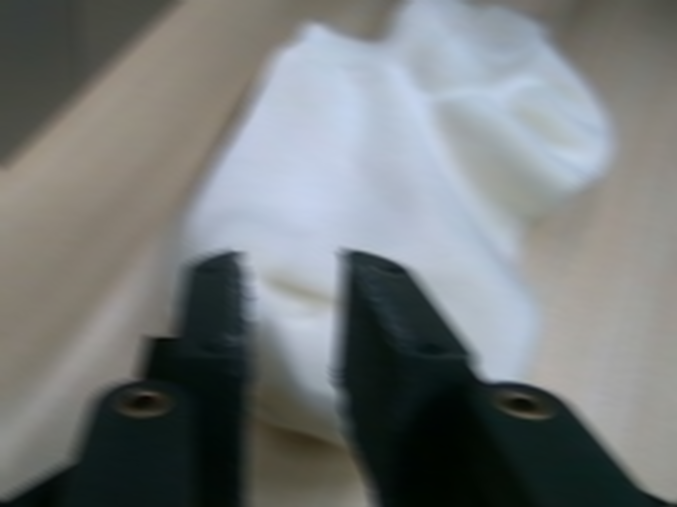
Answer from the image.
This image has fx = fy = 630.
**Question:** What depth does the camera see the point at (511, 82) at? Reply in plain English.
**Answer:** Looks like 18.6 centimetres.

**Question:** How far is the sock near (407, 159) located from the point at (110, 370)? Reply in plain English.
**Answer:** Roughly 9.0 centimetres.

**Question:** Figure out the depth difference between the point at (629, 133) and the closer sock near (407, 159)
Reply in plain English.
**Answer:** About 6.2 centimetres.

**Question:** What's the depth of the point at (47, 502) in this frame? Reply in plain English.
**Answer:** 6.0 centimetres from the camera.

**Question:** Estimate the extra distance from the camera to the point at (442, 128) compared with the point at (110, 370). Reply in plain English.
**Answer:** Roughly 4.0 centimetres farther from the camera.

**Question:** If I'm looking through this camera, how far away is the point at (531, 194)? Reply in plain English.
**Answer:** The point at (531, 194) sits about 17.7 centimetres away.

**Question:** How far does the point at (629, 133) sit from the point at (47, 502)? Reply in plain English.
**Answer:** It comes to 21.9 centimetres.

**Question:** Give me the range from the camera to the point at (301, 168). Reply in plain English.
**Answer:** 16.1 centimetres from the camera.

